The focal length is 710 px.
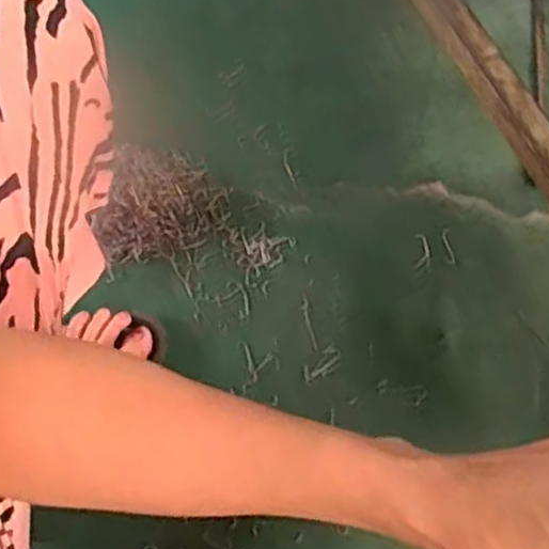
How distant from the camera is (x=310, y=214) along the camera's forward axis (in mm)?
748

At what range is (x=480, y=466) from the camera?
1.062ft

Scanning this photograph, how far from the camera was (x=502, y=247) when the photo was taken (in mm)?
739

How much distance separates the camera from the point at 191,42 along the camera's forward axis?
0.845 meters

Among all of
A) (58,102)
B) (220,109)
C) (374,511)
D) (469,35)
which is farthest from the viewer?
(220,109)

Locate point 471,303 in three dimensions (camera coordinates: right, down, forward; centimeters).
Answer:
(19.3, 2.4, 71.9)

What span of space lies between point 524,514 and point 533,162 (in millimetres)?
372

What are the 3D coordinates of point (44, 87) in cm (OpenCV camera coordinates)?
(-13.7, -11.2, 40.6)

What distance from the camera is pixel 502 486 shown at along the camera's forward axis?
12.35 inches

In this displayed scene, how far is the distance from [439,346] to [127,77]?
467mm

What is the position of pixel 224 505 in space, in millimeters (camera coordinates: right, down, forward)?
(-23, 101, 340)

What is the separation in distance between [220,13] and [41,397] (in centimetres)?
66.2

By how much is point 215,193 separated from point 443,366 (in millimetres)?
284

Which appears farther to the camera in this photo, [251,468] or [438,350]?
[438,350]

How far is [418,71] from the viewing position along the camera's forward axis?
0.801 metres

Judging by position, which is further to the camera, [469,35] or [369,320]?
[369,320]

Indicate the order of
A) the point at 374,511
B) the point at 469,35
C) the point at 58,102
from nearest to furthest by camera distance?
the point at 374,511
the point at 58,102
the point at 469,35

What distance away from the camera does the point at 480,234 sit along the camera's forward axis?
0.744 meters

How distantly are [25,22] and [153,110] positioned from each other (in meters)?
0.422

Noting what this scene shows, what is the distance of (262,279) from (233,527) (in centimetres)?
22.3

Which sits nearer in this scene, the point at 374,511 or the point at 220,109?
the point at 374,511

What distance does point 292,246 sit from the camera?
73.7 centimetres

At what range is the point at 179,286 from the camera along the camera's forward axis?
28.37 inches
